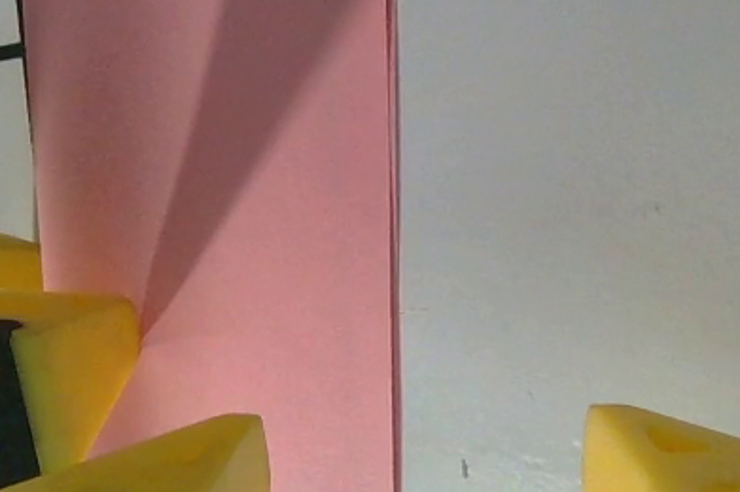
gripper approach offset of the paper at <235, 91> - 7.7 centimeters.
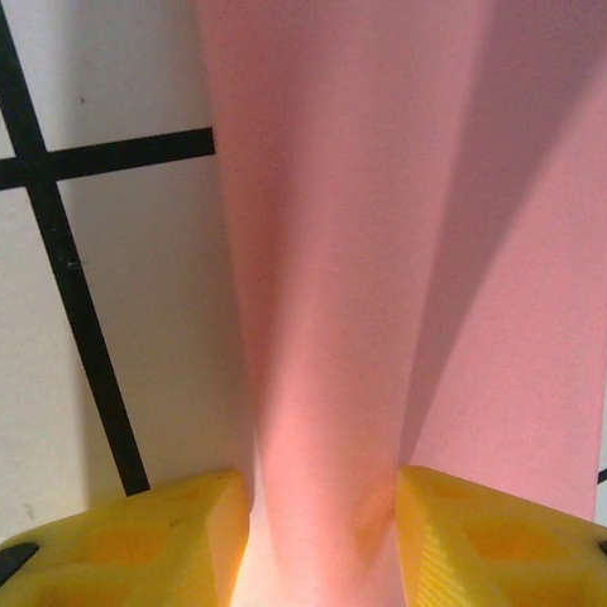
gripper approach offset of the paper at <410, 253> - 1.6 centimeters.
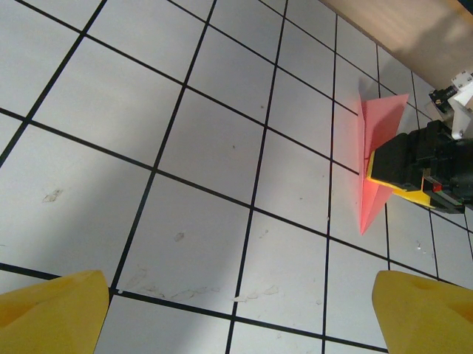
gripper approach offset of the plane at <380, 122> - 31.6 centimeters.
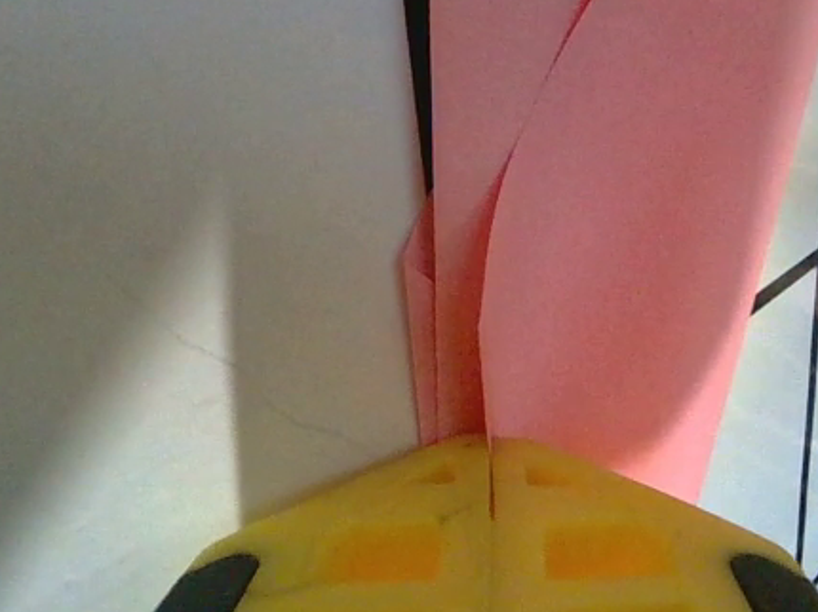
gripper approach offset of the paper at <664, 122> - 2.9 centimeters.
